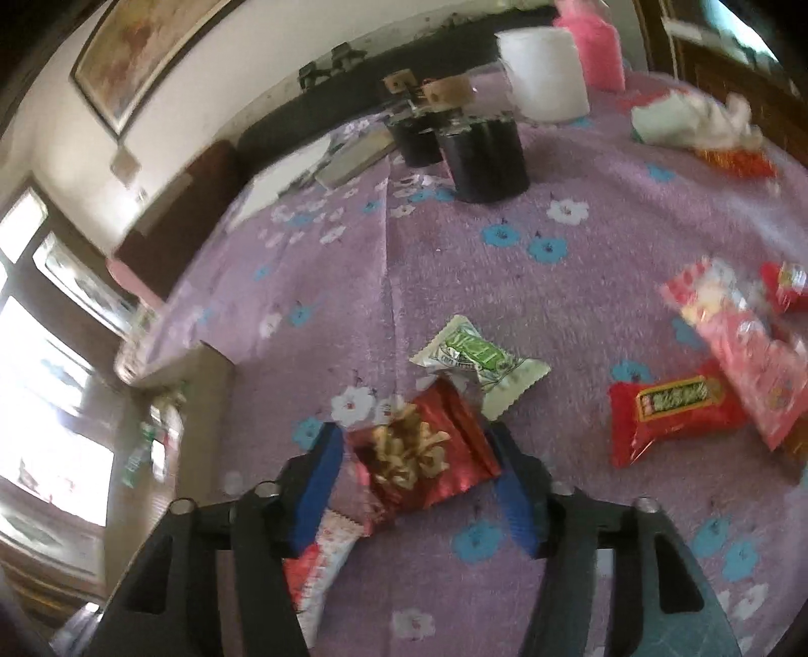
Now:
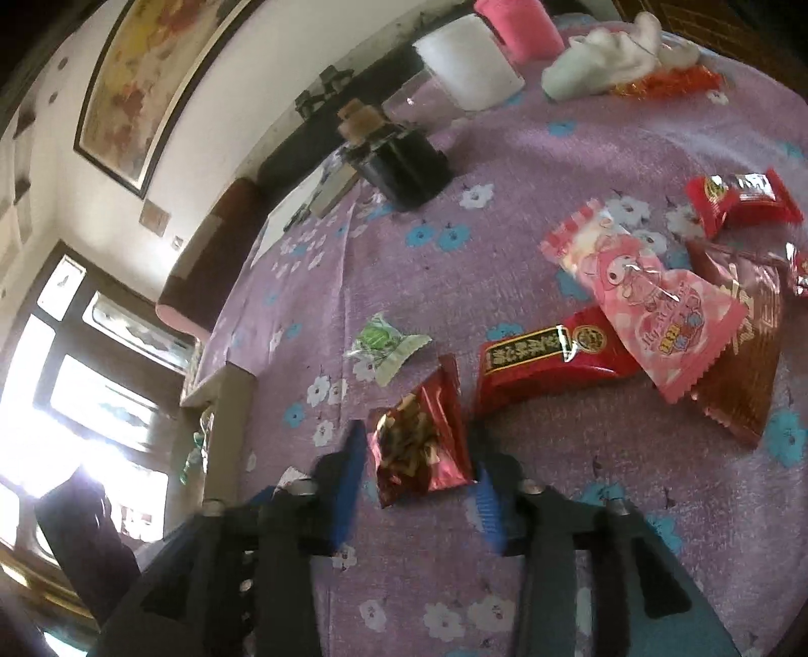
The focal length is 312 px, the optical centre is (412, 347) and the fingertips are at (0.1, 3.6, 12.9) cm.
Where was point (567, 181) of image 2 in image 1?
[667, 227]
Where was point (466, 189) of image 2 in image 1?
[555, 199]
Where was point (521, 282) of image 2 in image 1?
[638, 320]
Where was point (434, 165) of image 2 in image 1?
[519, 163]
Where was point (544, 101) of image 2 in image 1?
[624, 136]
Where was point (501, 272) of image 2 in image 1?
[615, 303]
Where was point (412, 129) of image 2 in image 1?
[511, 117]
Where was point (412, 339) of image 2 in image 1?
[528, 365]
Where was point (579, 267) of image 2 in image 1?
[702, 320]
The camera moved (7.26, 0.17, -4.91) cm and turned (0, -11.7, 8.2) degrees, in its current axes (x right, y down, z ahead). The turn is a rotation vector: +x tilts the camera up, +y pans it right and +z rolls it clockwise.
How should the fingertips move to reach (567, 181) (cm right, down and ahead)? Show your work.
Same point in image 1: (667, 227)
Lens distortion: too large to triangulate
Estimated depth ≈ 14.6 cm
Right of the camera ≈ 9.1 cm
Down from the camera ≈ -9.7 cm
Offset = (right, down, depth) - fingertips = (9.1, -9.7, 14.6) - (0.1, 3.6, 12.9) = (9.0, -13.3, 1.7) cm
Would closing now pinch that exact spot? no
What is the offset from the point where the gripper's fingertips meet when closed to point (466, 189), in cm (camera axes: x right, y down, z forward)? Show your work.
Same point in image 1: (555, 199)
Lens distortion: too large to triangulate
Estimated depth ≈ 20.1 cm
Right of the camera ≈ 3.9 cm
Down from the camera ≈ -11.4 cm
Offset = (right, down, depth) - fingertips = (3.9, -11.4, 20.1) - (0.1, 3.6, 12.9) = (3.8, -15.0, 7.2) cm
Would closing now pinch that exact spot? no
